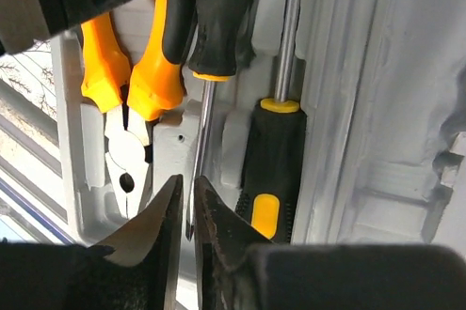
To back the gripper away from the screwdriver near column 273, row 164 along the image's horizontal axis, should it move left or right?
Left
Can you tell me if the pliers near column 153, row 83 is right or left of the screwdriver near column 273, row 164 in this shot?
Left
Moving forward 1 cm, would the gripper's fingertips stop short of the pliers near column 153, row 83?
Yep
From the screwdriver near column 273, row 164, is the pliers near column 153, row 83 down or up in the frame?
Up
